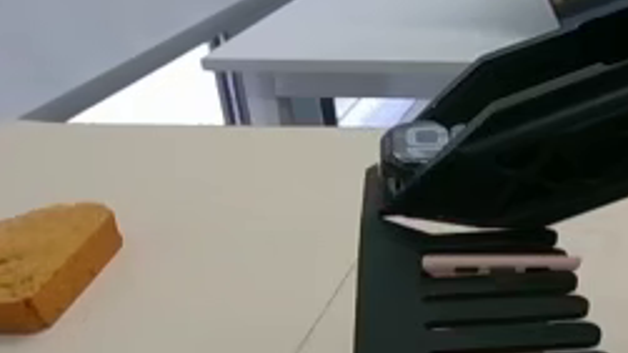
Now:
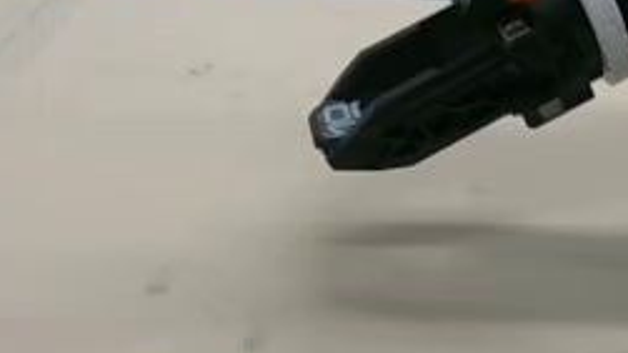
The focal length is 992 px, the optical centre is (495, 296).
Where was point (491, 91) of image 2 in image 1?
moved
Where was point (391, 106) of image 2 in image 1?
moved
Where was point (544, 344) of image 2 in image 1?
out of view
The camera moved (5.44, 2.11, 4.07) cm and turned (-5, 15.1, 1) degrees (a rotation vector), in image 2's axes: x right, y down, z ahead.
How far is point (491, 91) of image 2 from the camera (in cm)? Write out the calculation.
In image 1: it moved, so can't triangulate
Depth by eye ≈ 37.4 cm
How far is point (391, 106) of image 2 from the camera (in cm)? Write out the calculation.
In image 1: it moved, so can't triangulate
Depth by eye ≈ 37.4 cm
